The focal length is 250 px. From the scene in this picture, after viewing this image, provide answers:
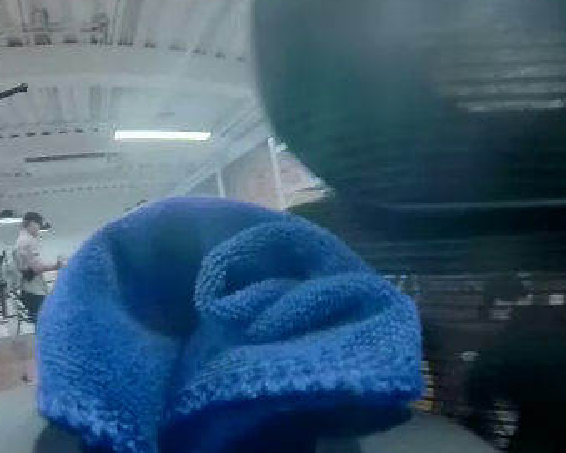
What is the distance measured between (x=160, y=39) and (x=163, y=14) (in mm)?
321

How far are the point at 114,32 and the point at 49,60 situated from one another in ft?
2.083

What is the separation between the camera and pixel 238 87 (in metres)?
2.622

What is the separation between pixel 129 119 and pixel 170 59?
1.518m

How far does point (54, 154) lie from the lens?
277.0cm

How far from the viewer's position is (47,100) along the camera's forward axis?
193.7cm

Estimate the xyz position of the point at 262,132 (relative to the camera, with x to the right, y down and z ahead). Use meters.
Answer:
(-0.269, -1.415, 3.706)

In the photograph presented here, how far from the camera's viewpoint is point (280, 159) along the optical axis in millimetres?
2621

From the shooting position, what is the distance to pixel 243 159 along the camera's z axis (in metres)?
4.048

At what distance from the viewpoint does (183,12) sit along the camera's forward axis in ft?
5.497

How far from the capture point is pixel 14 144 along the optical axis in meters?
2.306

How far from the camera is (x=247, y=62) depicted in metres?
2.656

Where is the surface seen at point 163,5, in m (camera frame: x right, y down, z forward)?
(-0.826, -1.841, 1.522)

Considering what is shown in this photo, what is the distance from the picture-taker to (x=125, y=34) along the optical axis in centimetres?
163.4

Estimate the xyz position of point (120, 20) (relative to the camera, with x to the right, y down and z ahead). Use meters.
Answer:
(-1.212, -1.784, 1.473)
